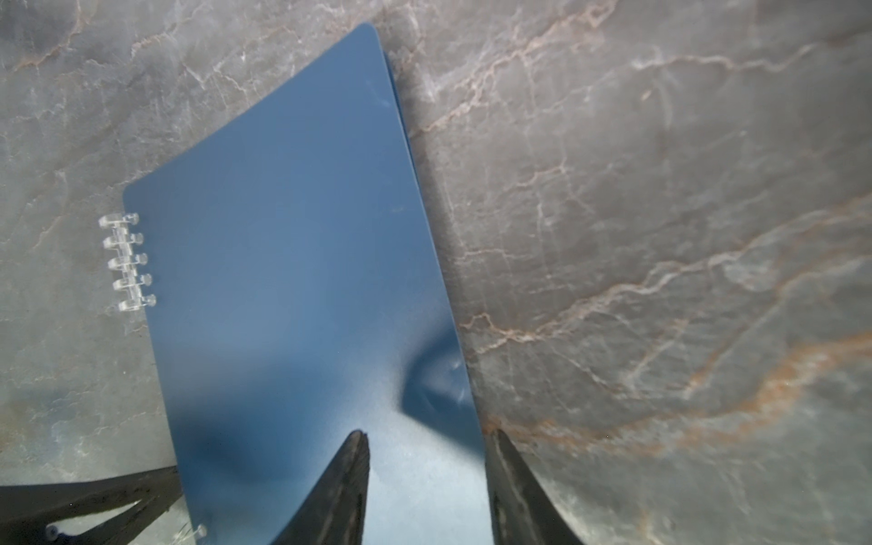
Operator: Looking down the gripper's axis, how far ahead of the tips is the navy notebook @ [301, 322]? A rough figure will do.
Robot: 4 centimetres.
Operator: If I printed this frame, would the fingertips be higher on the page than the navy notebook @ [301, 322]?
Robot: No.
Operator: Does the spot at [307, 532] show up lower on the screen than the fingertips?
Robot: Yes.
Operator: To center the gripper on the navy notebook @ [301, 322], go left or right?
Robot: Left.
